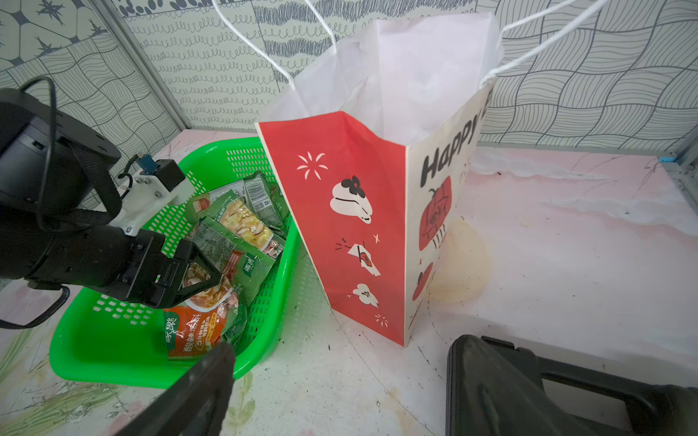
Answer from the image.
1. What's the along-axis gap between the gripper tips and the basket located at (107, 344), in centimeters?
12.8
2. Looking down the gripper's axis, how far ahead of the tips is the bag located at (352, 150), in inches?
3.6
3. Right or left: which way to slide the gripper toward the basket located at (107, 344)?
left
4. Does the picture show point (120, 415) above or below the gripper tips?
below
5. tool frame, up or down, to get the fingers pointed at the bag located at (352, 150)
up
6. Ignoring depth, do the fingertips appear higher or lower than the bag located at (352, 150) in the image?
lower
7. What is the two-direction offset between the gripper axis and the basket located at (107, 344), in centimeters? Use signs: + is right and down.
[-28.2, 16.9]
